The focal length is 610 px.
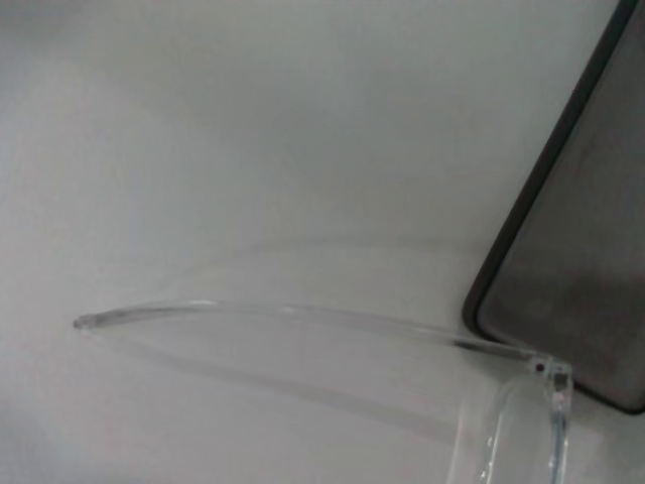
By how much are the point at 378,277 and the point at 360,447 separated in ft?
0.201

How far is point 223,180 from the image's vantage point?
21.8 centimetres

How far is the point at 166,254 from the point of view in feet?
0.706

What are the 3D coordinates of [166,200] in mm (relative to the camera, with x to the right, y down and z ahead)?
(-57, -15, 216)

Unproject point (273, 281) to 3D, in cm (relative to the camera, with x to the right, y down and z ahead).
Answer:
(-2.0, 1.4, 21.9)

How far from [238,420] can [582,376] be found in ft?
0.406

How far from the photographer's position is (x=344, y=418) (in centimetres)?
22.0

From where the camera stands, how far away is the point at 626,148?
22.9 cm

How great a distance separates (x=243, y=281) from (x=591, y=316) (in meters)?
0.126

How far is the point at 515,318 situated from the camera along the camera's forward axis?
220 millimetres

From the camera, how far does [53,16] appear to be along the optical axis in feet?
0.701

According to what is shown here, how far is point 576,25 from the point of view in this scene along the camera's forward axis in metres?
0.235

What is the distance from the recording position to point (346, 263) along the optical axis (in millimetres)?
222

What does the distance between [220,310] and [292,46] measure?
0.099 metres

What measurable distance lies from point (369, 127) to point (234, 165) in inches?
2.02

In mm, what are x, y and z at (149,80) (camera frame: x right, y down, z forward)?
(-63, -58, 217)

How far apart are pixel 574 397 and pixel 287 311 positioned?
111 millimetres

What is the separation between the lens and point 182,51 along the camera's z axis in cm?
21.8
